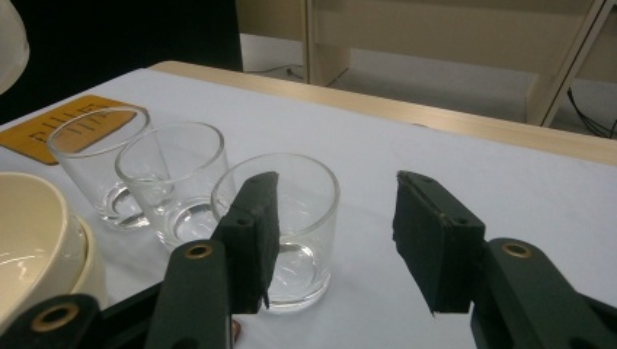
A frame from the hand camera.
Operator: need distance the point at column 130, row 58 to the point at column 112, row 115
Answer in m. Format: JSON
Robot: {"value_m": 1.021}
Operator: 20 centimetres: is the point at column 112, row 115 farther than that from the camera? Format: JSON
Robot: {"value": true}
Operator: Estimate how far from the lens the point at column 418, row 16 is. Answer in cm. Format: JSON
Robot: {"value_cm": 141.8}
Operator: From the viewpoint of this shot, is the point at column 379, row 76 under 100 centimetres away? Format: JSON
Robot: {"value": false}
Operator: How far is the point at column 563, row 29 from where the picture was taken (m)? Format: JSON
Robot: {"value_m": 1.222}
